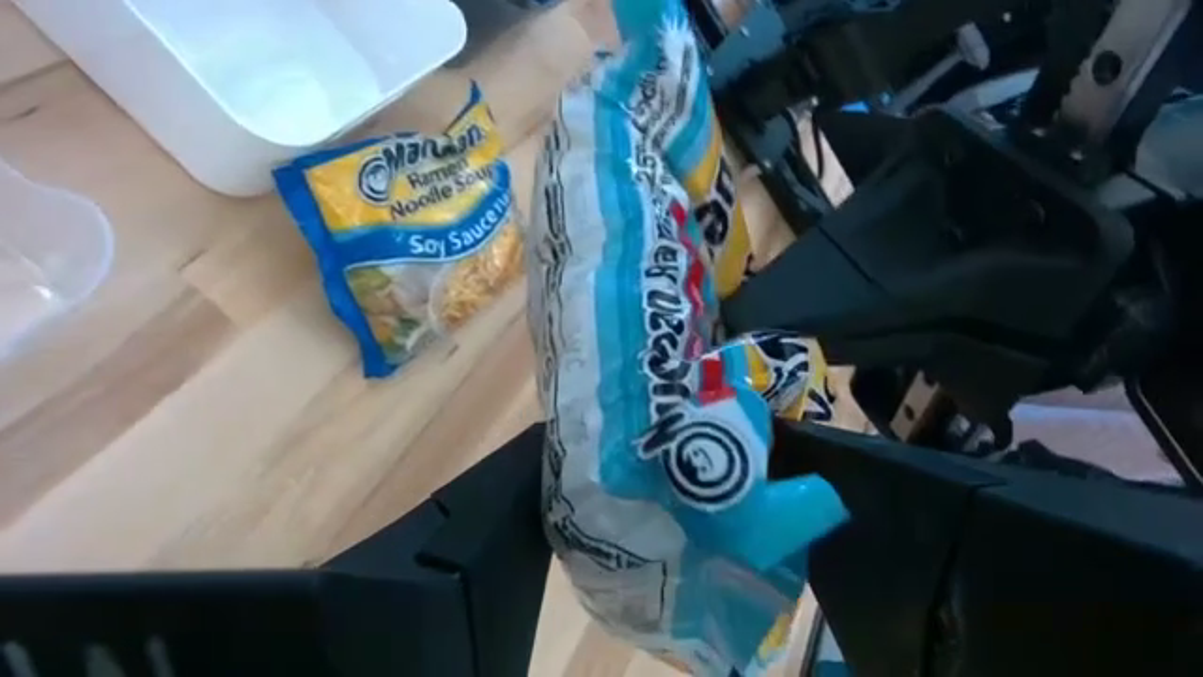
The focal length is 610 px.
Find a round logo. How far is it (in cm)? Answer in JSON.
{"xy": [373, 172], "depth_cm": 28.1}
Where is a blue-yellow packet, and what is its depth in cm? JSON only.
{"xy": [399, 200], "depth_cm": 30.1}
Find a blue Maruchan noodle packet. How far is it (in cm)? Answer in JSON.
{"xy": [683, 535], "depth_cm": 7.9}
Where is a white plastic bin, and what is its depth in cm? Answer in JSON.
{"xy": [249, 78], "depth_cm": 30.5}
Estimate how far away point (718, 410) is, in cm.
7.8
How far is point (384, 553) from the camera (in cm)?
6.1
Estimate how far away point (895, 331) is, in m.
0.150
